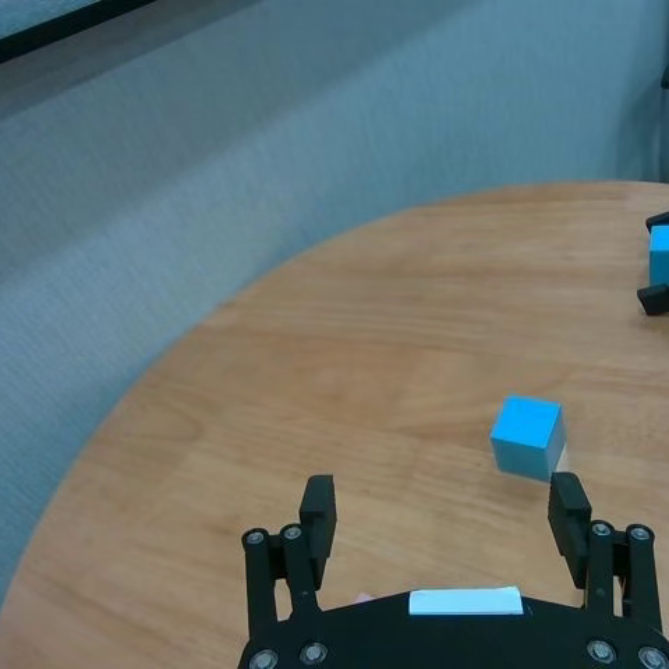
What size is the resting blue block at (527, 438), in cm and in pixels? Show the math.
Real size ≈ 4.2 cm
Endpoints: (518, 474), (538, 399)
Size in pixels = sqrt((538 - 518)^2 + (474 - 399)^2) = 78 px
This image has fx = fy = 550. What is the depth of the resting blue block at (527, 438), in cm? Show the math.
Distance from the camera = focal length * real size / size in pixels = 550 * 4.2 / 78 = 29.6 cm
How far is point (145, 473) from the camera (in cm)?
38.0
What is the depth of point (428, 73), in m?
0.656
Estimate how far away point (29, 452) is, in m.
0.429
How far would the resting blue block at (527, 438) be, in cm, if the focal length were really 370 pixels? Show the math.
Distance from the camera = focal length * real size / size in pixels = 370 * 4.2 / 78 = 19.9 cm
